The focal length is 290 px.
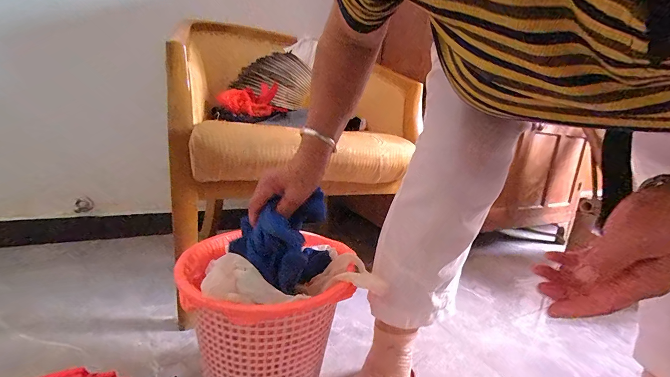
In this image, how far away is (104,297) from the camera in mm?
669

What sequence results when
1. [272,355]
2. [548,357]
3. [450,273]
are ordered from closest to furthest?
[272,355]
[450,273]
[548,357]

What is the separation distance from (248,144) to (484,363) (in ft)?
2.157

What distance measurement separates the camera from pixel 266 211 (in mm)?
407

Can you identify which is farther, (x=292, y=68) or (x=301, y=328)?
(x=292, y=68)

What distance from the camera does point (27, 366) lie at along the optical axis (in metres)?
0.486

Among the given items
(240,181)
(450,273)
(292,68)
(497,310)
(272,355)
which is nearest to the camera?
(272,355)

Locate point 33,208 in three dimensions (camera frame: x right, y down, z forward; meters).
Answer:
(-0.875, 0.057, 0.852)

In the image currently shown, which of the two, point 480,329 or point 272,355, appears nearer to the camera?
point 272,355

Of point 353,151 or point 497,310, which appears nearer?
point 353,151

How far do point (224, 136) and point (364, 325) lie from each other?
51.5 centimetres

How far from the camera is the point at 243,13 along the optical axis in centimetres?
111.8

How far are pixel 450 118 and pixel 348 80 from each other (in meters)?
0.152

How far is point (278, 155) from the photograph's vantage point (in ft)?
1.911

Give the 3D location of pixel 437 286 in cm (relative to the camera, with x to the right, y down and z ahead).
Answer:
(14.8, 14.3, 42.6)

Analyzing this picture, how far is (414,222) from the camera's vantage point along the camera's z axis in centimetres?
38.6

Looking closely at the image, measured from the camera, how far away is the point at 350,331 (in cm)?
65.8

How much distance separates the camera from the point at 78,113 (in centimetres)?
87.0

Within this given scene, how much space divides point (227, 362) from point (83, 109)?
90.4 centimetres

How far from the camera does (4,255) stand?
79.6 cm

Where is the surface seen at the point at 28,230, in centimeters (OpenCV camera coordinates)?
(-92.3, 12.8, 88.4)

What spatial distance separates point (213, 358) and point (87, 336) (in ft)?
1.172

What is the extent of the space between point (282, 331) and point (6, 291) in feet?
2.317
